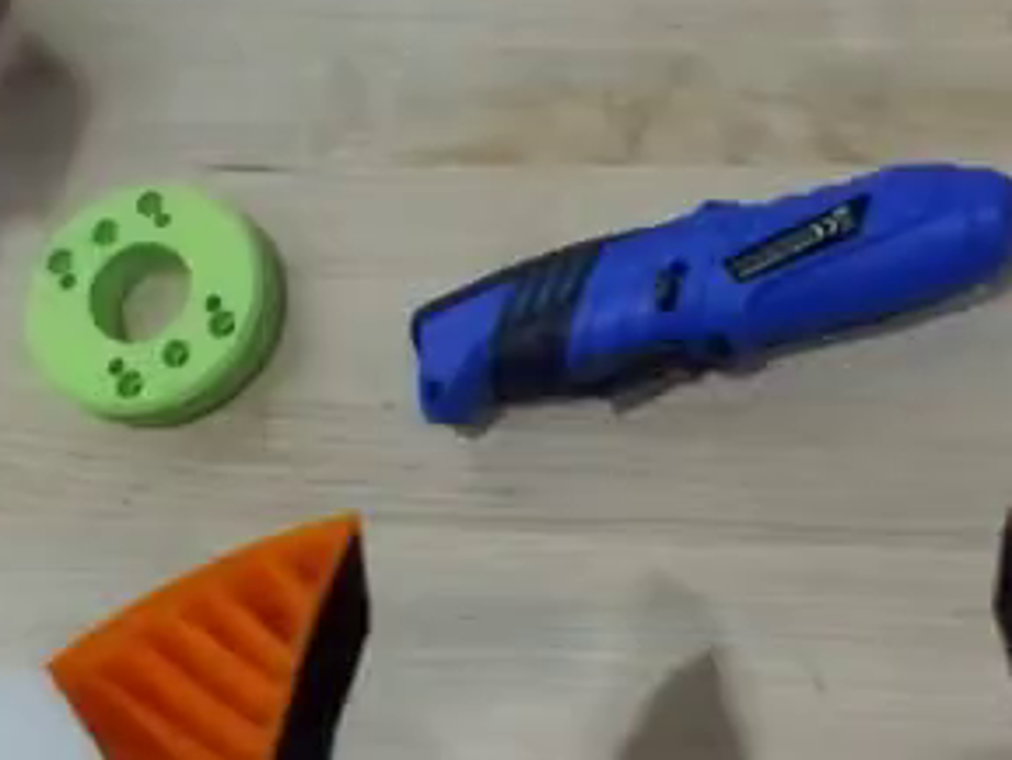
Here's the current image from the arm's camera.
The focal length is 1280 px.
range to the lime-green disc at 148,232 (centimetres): 45.8
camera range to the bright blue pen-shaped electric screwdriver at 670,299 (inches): 16.0
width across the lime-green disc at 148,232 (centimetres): 9.1
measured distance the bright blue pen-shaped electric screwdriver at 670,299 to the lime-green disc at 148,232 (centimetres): 19.5
